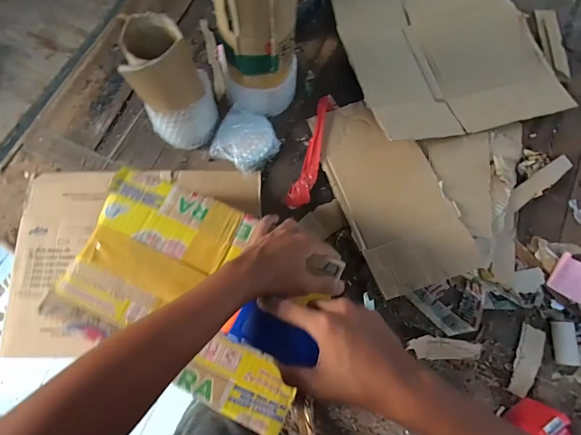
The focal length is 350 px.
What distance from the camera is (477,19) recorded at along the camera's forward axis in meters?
0.78

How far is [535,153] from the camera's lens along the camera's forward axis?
66.4 centimetres

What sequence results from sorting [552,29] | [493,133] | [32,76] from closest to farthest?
[493,133], [552,29], [32,76]

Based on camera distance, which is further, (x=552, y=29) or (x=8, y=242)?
(x=552, y=29)

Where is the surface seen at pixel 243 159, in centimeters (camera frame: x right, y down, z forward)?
(-9.1, -11.2, 66.5)

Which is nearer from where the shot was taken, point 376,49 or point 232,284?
point 232,284

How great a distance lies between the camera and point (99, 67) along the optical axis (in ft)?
2.43

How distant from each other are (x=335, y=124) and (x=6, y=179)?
64.0 cm

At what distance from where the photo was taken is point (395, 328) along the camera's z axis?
2.000ft

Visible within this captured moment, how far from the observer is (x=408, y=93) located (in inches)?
27.99

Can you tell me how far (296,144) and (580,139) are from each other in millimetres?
581

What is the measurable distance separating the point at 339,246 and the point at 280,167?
193 millimetres

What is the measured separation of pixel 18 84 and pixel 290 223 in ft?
5.12

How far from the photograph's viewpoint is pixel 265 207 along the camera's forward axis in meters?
0.66

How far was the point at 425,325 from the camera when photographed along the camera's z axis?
60.9 centimetres

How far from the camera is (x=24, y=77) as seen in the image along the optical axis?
1424 mm

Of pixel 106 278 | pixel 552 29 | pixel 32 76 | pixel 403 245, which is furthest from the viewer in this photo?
pixel 32 76

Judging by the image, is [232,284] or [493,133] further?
[493,133]

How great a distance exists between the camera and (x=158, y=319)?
0.29 m

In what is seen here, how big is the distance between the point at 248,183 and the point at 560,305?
601 mm

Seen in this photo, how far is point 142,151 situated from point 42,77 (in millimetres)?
1111

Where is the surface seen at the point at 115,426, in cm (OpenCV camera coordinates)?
(-12.9, 15.5, 25.6)

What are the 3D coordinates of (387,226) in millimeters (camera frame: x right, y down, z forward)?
(174, 16, 620)
